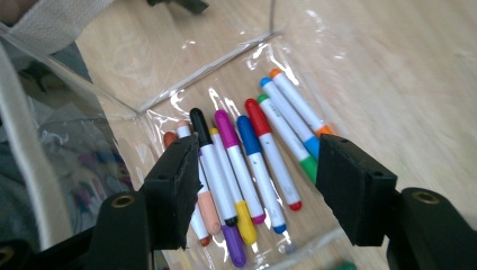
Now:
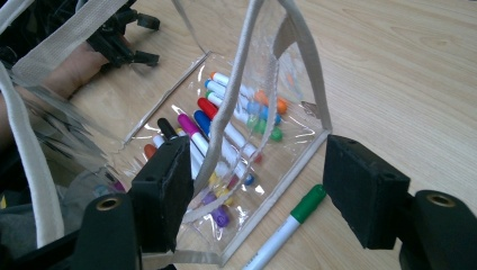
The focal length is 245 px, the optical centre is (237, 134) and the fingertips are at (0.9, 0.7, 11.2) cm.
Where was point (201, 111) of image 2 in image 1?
[247, 118]
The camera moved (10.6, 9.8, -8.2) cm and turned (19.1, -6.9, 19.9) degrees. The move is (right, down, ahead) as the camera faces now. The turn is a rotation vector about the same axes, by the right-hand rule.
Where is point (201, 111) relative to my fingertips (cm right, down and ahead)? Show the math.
Same point in image 1: (247, 118)
Lens distortion: small
With the camera's turn undone = (247, 118) rotated by (-19.1, 6.9, -19.9) degrees = (286, 192)
Shift in x = 286 - 201 = 85 px
Pixels from centre = 286 - 237 = 49 px
Depth = (focal length * move right - pixels from centre * move ahead) / shift = (245 * 10.6 - 49 * (-8.2)) / 85 = (2597 - (-401.8)) / 85 = 2998.8 / 85 = 35.3 cm
Right of the camera = (x - centre x) * depth / focal length = (201 - 237) * 35.3 / 245 = -5.2 cm
Down from the camera = (y - centre y) * depth / focal length = (111 - 134) * 35.3 / 245 = -3.3 cm
From the fingertips = (right, down, depth) - fingertips = (-5.2, -3.3, 35.3) - (0.9, 0.7, 11.2) = (-6.1, -4.0, 24.1) cm
Between the fingers? no
